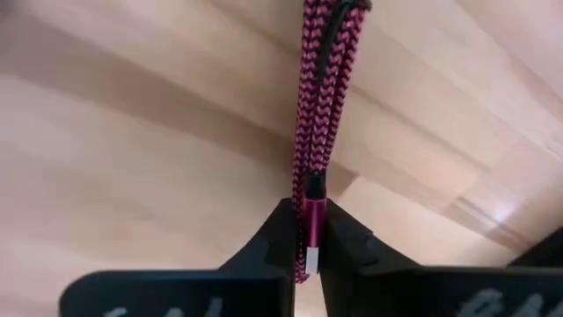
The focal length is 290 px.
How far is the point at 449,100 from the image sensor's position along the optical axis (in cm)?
11.4

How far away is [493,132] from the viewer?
123 millimetres

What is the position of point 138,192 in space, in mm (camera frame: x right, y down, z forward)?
(-60, 14, 122)

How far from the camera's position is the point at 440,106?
11.4 centimetres

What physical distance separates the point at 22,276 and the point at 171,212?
0.285ft

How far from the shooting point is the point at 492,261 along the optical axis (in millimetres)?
167

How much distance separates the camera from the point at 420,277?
39 millimetres

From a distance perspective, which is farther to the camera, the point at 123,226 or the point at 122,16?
the point at 123,226

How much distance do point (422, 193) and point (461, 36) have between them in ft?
0.229

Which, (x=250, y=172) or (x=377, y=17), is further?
(x=250, y=172)

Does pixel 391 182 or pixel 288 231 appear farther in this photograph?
pixel 391 182

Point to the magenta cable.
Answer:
[318, 114]

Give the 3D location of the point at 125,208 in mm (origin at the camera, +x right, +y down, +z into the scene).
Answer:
(-68, 21, 125)

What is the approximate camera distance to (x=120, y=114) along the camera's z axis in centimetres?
10.5

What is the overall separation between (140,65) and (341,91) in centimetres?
6.8

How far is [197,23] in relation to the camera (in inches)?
3.62

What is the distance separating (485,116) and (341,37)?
84 millimetres

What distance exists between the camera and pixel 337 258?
0.073m
